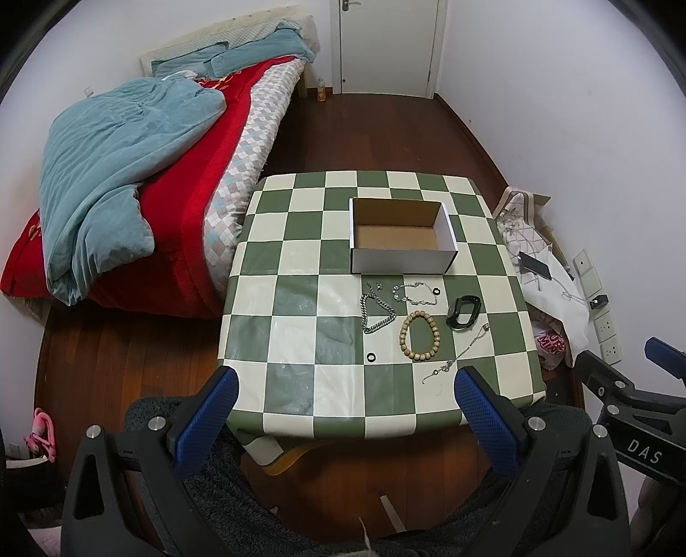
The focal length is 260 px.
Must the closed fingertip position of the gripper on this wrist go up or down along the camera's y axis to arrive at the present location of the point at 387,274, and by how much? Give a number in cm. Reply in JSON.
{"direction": "up", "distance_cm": 6.3}

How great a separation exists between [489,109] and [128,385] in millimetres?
2301

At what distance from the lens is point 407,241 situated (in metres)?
0.487

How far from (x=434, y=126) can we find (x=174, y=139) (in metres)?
1.711

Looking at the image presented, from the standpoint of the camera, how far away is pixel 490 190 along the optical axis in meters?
1.231

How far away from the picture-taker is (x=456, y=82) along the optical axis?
54.91 inches

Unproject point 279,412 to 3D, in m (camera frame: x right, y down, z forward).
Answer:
(-0.094, 0.176, 0.344)

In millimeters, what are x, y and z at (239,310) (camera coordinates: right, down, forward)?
(-179, 33, 421)

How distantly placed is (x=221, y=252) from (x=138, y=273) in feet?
0.892

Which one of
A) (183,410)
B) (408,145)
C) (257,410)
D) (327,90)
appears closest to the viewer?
(183,410)

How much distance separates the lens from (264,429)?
1.090 ft

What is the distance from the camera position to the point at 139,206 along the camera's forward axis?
1.450 ft

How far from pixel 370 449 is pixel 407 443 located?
11.2cm

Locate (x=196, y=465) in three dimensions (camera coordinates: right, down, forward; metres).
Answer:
(-0.050, 0.058, 0.063)

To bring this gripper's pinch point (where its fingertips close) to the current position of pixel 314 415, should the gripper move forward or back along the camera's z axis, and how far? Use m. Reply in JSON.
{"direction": "forward", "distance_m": 0.213}

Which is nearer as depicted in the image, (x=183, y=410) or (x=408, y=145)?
(x=183, y=410)

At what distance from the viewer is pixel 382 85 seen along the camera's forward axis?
1.770 metres

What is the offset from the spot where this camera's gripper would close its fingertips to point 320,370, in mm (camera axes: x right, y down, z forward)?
(-37, 83, 246)

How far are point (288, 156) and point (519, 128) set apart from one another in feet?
4.159

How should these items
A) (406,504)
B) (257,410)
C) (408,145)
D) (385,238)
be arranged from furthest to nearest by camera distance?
(408,145) > (406,504) > (385,238) > (257,410)

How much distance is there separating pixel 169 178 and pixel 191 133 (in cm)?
18.3

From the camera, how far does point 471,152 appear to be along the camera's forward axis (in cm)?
141.1

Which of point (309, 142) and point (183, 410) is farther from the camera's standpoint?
point (309, 142)

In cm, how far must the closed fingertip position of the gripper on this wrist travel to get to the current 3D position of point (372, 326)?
28.2

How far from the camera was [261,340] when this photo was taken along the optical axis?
39.7cm

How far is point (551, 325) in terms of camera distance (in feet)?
2.106

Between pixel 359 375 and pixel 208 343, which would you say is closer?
pixel 359 375
